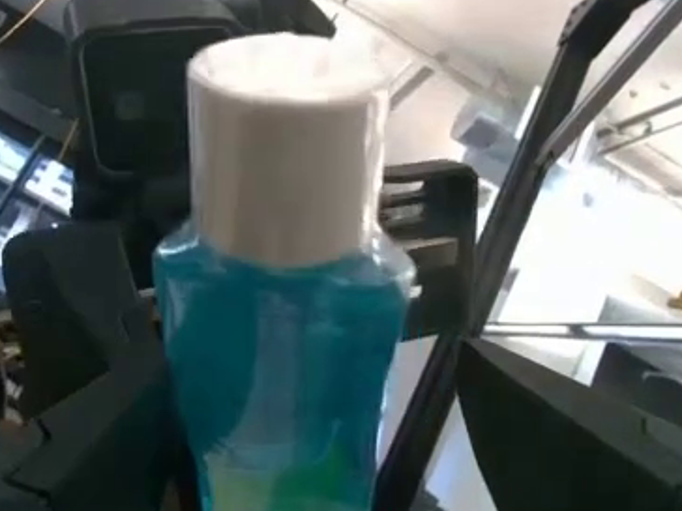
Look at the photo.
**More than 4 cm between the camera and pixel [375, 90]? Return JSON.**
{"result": true}

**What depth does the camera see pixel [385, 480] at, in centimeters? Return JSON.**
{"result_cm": 67.3}

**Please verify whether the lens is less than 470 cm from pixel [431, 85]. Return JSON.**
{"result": true}

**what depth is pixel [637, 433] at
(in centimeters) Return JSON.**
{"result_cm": 7.4}

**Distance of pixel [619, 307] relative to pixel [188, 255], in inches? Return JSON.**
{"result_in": 164.1}

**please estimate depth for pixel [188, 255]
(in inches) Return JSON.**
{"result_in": 3.1}

